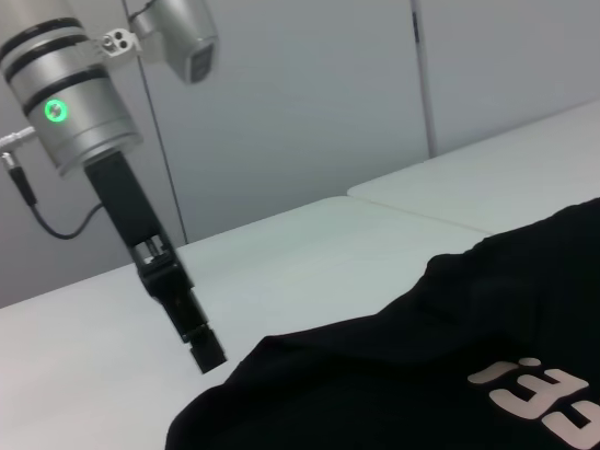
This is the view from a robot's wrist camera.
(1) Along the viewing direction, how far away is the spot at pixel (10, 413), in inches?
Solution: 20.5 in
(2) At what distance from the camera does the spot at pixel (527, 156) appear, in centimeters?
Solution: 91.1 cm
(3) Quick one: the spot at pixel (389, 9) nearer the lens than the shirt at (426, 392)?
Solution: No
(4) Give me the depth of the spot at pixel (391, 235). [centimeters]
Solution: 72.2 cm
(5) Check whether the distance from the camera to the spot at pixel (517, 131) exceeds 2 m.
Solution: No
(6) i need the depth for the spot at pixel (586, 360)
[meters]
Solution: 0.433 m
